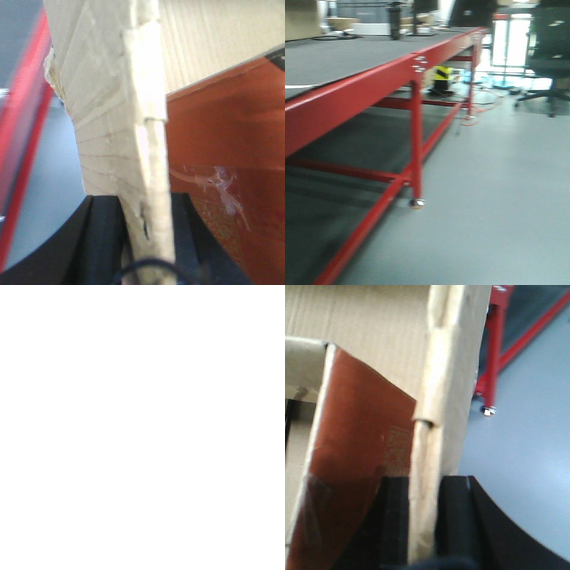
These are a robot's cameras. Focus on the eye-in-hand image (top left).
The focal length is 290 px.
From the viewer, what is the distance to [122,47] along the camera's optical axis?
7.5 centimetres

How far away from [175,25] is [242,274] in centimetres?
26.5

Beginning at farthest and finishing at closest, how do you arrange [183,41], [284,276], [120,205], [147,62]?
[183,41], [284,276], [120,205], [147,62]

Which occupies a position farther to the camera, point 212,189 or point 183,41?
point 183,41

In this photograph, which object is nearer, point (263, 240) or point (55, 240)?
point (55, 240)

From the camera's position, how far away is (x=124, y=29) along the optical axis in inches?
2.91

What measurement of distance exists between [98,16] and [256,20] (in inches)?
11.41

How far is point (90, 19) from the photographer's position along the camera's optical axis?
0.098 m

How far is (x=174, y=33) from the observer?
288mm

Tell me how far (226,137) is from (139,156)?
9.6 cm

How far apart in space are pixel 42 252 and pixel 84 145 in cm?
11.0

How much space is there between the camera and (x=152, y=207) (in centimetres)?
7.5

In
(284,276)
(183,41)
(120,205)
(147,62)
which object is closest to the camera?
(147,62)

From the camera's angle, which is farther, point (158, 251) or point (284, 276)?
point (284, 276)

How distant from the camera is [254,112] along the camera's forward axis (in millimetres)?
135

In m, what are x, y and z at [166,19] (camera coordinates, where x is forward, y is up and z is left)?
(0.285, 0.121, -0.024)

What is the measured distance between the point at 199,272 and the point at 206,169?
12.8cm

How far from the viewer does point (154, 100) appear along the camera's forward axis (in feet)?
0.245

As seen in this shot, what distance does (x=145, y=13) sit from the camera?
0.230ft

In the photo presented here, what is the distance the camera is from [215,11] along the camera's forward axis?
0.307 m

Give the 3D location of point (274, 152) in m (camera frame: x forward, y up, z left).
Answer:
(0.135, -0.004, -0.059)

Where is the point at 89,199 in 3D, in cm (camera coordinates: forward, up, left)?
(10.3, -2.0, 1.9)

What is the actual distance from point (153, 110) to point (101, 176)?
0.229 feet
